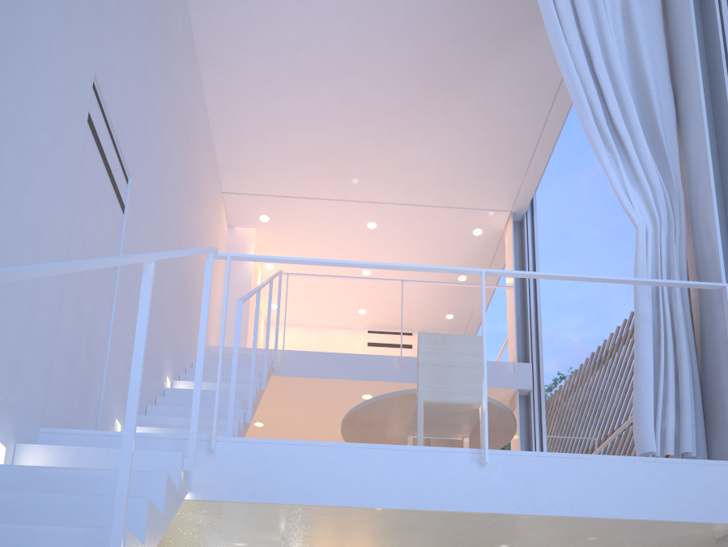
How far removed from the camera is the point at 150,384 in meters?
2.59

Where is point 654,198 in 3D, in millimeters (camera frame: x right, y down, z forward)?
(872, -201, 2269)

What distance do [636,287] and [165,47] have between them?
6.76 feet

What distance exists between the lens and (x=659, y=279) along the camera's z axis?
209 cm

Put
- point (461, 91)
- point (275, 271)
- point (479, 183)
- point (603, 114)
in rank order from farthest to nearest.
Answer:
point (275, 271)
point (479, 183)
point (461, 91)
point (603, 114)

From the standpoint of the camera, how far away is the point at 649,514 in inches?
61.1

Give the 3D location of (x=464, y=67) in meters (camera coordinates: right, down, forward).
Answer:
(0.47, -0.89, 3.80)

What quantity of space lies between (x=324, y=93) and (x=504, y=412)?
2.24m

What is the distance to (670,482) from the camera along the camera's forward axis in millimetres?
1604

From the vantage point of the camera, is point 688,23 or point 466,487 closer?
point 466,487

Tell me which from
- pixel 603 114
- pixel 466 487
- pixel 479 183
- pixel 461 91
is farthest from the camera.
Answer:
pixel 479 183

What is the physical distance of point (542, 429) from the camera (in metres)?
3.71

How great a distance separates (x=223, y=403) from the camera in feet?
8.75

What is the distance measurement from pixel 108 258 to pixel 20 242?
2.48 feet

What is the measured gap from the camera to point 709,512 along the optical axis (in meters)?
1.56

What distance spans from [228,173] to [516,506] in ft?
10.5

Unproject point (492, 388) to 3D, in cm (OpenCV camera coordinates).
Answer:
(73, 61, 384)

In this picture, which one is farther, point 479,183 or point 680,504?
point 479,183

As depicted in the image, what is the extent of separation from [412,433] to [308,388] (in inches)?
75.8

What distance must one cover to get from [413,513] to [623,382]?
4.86 meters

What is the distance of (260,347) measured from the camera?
16.7 ft

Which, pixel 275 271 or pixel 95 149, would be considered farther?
pixel 275 271

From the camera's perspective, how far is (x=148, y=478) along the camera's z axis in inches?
51.2
